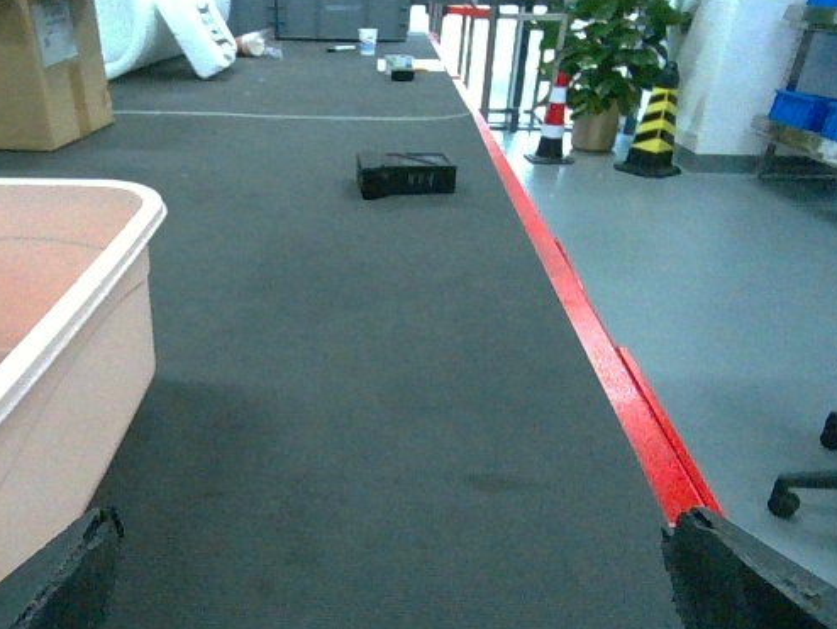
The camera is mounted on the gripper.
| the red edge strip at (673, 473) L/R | right |
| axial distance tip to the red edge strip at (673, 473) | 0.280 m |
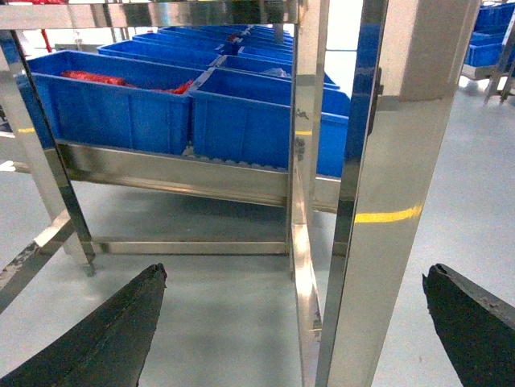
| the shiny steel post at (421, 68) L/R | right |
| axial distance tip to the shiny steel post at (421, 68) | 0.079 m |
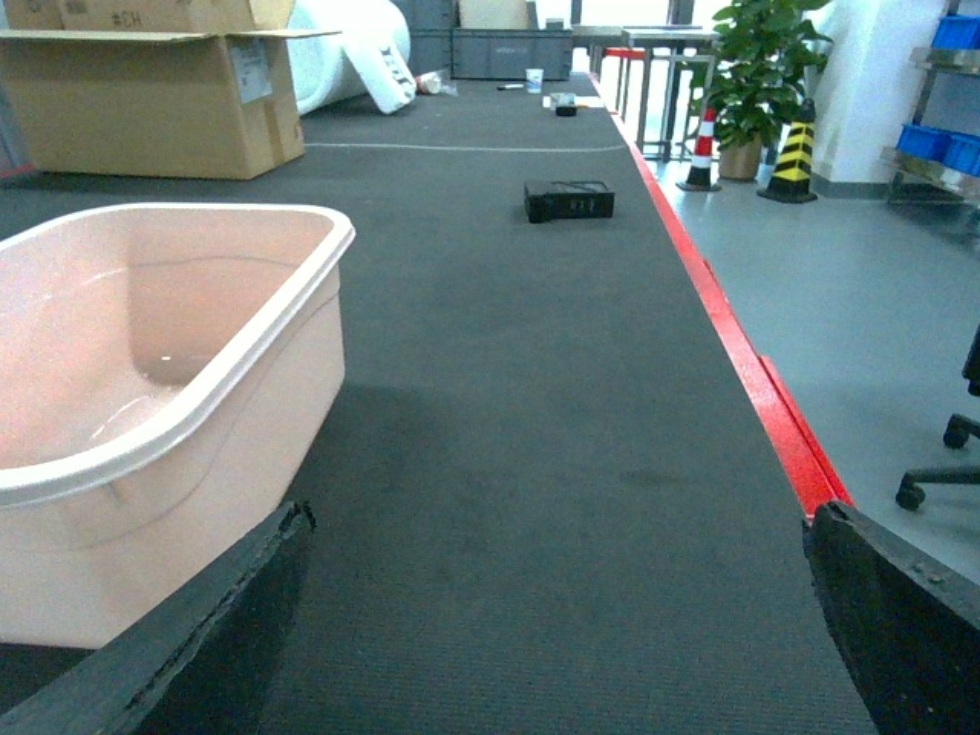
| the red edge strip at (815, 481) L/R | right |
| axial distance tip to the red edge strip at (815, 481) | 0.269 m |
